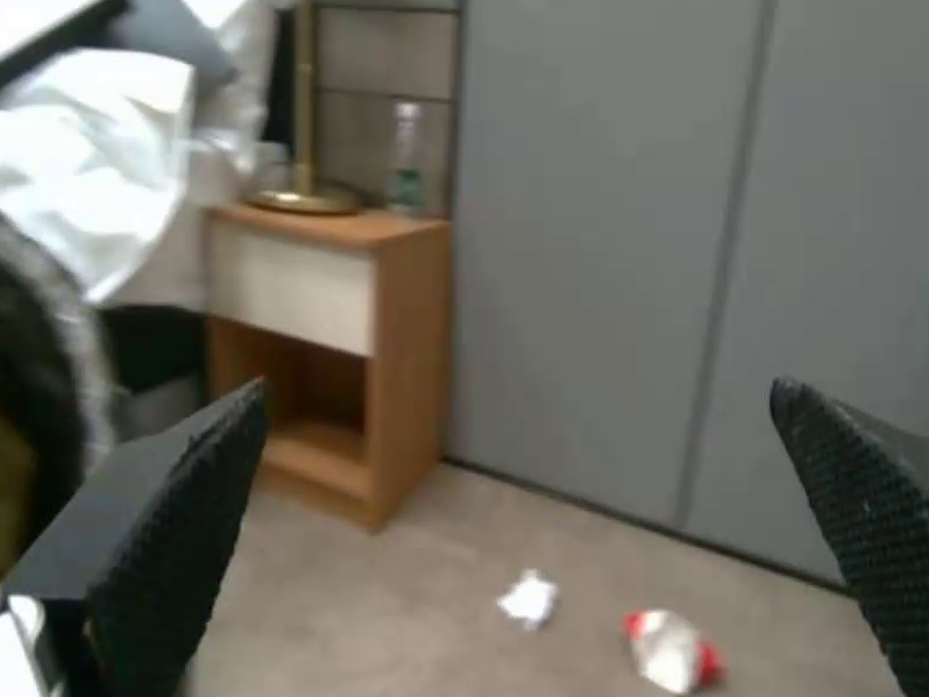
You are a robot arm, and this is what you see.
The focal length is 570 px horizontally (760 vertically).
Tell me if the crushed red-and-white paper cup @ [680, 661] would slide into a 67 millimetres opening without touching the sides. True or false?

false

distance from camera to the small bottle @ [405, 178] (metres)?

1.114 metres

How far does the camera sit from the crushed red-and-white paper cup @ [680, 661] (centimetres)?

81.5 centimetres

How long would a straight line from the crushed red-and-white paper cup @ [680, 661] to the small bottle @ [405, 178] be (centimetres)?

80.2 centimetres

